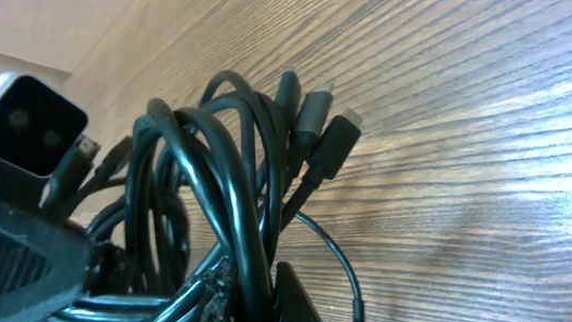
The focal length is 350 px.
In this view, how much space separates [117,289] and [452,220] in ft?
0.593

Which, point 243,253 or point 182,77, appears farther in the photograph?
point 182,77

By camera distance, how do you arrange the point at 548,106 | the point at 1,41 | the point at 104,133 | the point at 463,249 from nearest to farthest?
the point at 548,106, the point at 463,249, the point at 104,133, the point at 1,41

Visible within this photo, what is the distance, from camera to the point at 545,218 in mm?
181

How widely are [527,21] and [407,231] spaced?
0.138 m

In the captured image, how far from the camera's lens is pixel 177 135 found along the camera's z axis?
9.3 centimetres

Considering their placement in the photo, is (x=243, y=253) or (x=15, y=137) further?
(x=15, y=137)

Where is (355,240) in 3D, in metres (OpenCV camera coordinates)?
(0.049, 0.056, 0.254)

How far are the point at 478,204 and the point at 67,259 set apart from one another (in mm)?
201

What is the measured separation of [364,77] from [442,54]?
0.183 feet

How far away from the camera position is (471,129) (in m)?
0.208

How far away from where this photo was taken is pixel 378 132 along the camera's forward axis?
0.250m

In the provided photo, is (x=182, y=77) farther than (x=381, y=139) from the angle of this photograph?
Yes

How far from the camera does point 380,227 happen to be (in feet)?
0.795

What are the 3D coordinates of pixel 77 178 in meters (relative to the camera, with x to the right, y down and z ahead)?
(-0.112, 0.010, 0.183)

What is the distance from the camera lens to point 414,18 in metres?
0.239

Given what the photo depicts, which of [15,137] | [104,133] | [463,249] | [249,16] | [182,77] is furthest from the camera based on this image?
[104,133]

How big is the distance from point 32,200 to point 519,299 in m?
0.255

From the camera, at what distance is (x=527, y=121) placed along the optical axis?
190mm

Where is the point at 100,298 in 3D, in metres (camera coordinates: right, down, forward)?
(-0.062, 0.046, 0.114)

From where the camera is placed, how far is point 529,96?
0.625 ft

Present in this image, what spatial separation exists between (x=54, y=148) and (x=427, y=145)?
217 millimetres

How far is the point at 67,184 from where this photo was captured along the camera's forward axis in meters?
0.179
